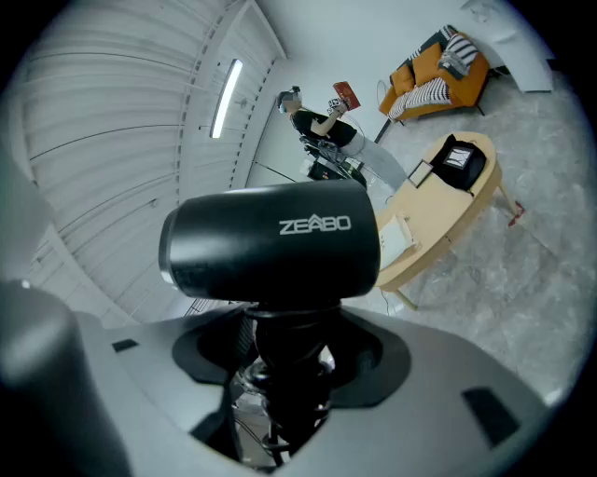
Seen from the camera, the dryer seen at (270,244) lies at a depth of 2.3in.
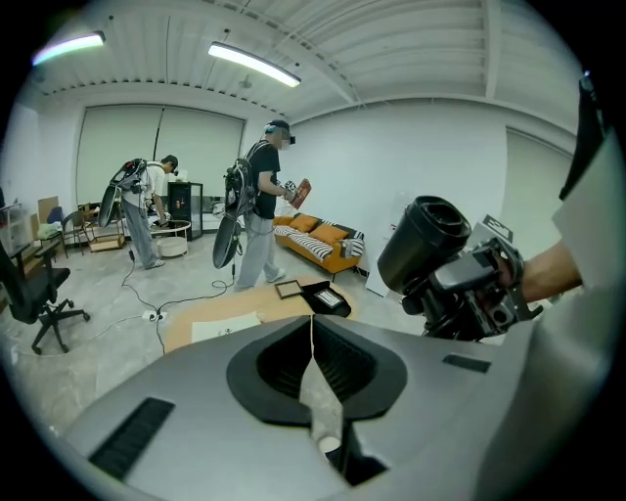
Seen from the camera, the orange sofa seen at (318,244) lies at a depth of 82.9in.
